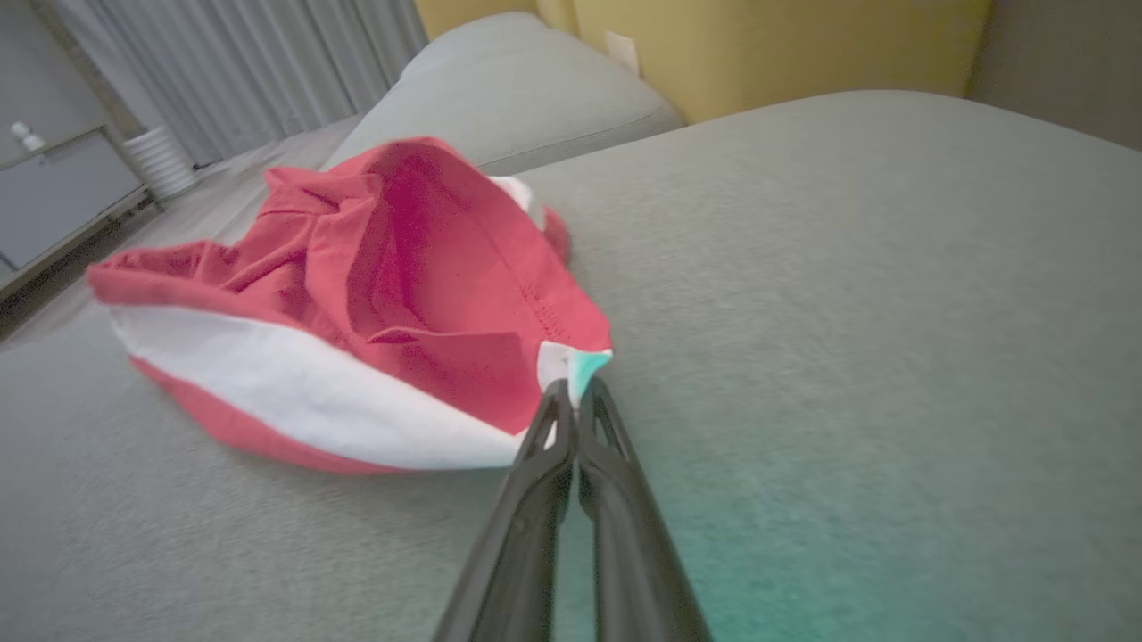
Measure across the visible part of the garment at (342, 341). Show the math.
True size ≈ 18.7 cm
Endpoints: (198, 419), (562, 223)
Size in pixels = √((562 - 198)² + (419 - 223)²) = 413 px
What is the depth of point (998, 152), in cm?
22.9
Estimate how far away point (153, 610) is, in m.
0.138
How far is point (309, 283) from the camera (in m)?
0.189
